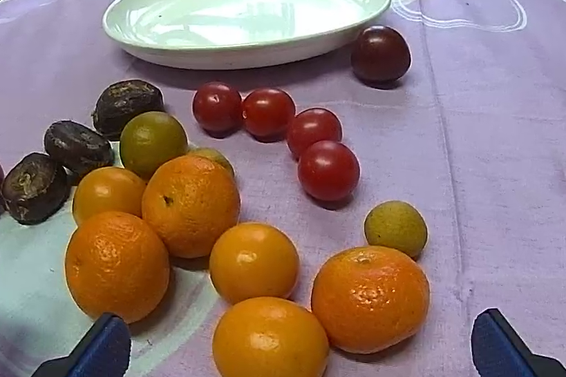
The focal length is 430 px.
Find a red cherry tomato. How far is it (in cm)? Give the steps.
Position in the image: (329, 165)
Edge pixels: (298, 171), (359, 171)
Size in pixels = 359 - 298 = 61 px
True size: about 2.9 cm
Distance from the camera = focal length * true size / size in pixels = 430 * 2.9 / 61 = 20.4 cm
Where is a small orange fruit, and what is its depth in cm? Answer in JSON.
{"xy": [267, 343], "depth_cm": 12.7}
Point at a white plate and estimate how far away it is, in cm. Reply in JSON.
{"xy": [240, 12], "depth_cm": 37.6}
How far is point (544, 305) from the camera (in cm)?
16.0
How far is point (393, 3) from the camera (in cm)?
39.1
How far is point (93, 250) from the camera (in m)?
0.145
